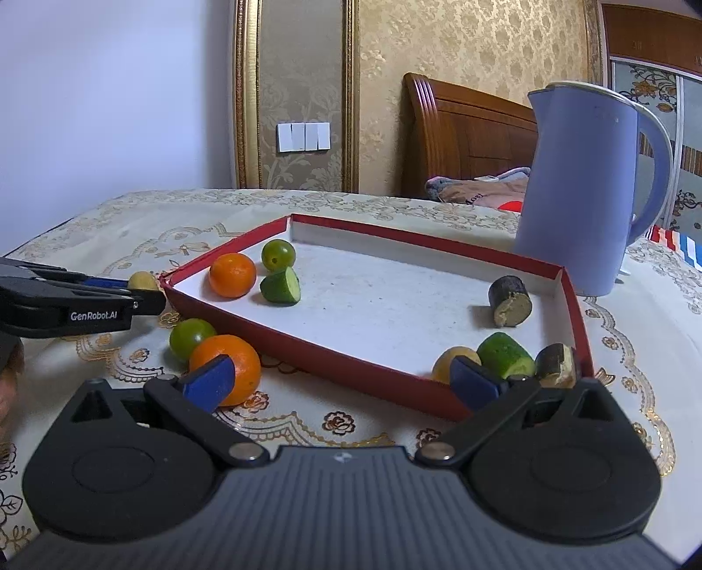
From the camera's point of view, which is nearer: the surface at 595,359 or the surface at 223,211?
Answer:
surface at 595,359
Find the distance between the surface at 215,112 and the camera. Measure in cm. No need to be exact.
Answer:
86
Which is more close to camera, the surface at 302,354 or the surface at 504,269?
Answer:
surface at 302,354
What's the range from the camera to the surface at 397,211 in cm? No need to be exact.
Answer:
52
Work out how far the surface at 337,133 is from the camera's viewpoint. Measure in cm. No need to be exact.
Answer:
100
